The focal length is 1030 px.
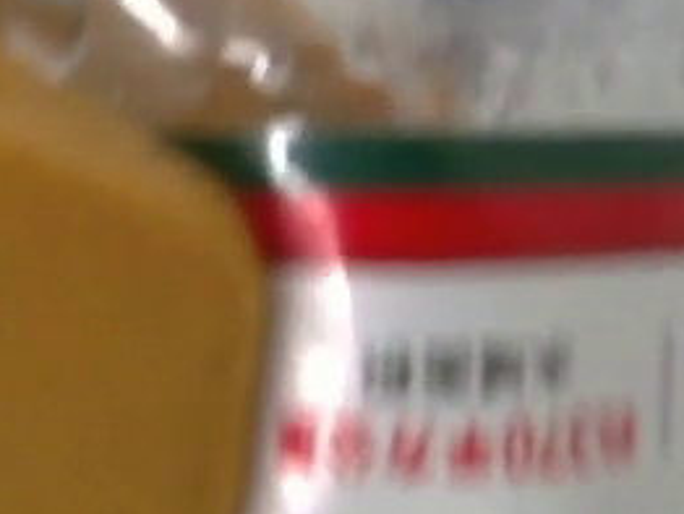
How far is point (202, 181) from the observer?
0.04m

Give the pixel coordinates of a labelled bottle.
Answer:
(528, 439)

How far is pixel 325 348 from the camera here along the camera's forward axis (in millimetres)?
44

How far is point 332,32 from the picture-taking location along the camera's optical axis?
5.2cm

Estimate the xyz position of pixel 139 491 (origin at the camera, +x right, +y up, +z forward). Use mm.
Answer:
(-7, -8, 36)

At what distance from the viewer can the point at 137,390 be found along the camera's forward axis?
3.5 centimetres

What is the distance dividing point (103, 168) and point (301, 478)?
0.055 ft

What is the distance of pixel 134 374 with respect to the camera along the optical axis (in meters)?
0.03

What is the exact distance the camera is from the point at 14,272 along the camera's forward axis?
0.102 ft

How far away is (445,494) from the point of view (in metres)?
0.05

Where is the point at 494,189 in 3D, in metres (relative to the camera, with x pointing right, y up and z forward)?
(0.006, 0.003, 0.046)

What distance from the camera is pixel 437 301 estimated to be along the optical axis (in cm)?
4.5
